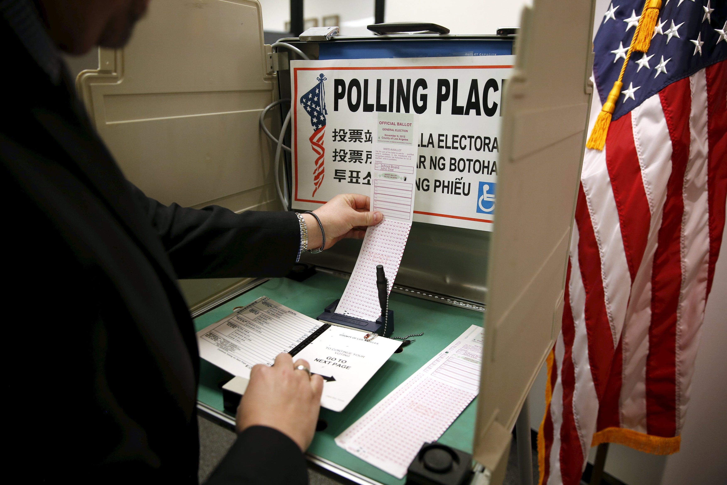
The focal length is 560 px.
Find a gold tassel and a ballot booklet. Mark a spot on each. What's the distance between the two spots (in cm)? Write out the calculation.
Gold tassel: pixel (604, 118), depth ≈ 107.6 cm
Ballot booklet: pixel (296, 340), depth ≈ 80.6 cm
Gap in the image plane ≈ 67.1 cm
Depth gap = 107.6 - 80.6 = 27.0 cm
Straight-line distance = sqrt(gap in the image plane^2 + depth gap^2) = sqrt(67.1^2 + 27.0^2) = 72.3 cm
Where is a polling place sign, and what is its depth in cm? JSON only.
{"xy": [437, 123], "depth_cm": 88.5}
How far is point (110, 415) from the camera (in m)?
0.541
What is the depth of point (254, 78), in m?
0.997
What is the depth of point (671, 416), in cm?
115.3
